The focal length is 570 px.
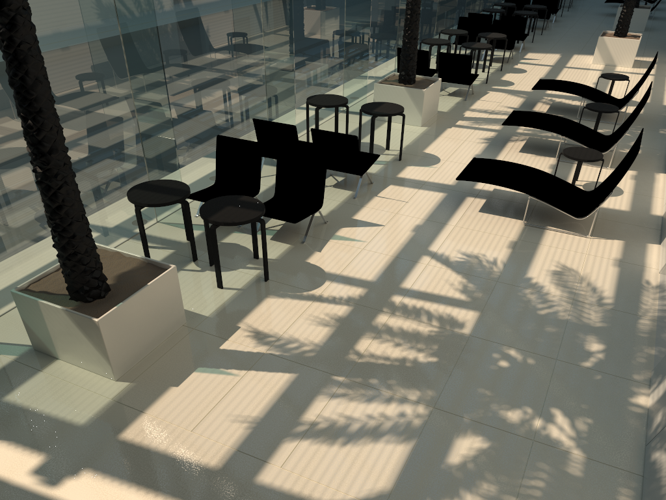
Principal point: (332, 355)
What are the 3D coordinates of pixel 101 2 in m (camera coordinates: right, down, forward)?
(-2.34, -3.55, 5.72)

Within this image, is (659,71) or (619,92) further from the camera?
(659,71)

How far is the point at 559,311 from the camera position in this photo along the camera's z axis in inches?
232

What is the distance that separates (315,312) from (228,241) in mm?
1881

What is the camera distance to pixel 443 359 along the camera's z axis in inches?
207

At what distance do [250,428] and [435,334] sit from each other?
211cm

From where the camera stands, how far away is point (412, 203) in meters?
7.96

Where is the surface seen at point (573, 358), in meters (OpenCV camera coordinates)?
(2.24, 0.03, 5.29)

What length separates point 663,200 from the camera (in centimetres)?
816

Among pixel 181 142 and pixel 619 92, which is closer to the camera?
pixel 181 142

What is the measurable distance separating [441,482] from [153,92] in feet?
17.0

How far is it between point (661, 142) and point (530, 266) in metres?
5.73

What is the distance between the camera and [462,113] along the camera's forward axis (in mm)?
11379

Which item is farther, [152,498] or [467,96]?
[467,96]

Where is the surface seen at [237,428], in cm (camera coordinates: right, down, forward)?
(-76, 58, 453)

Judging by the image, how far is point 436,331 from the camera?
18.4 ft

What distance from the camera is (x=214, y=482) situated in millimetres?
4118

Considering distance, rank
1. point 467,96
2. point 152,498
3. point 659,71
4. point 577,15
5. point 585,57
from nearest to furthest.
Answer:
point 152,498 < point 467,96 < point 659,71 < point 585,57 < point 577,15

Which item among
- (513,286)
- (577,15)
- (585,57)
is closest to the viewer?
(513,286)

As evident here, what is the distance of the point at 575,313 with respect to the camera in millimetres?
5873

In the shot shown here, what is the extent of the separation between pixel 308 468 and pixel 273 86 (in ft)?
22.0

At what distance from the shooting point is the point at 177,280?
5333mm

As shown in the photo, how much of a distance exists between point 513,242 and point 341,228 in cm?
217
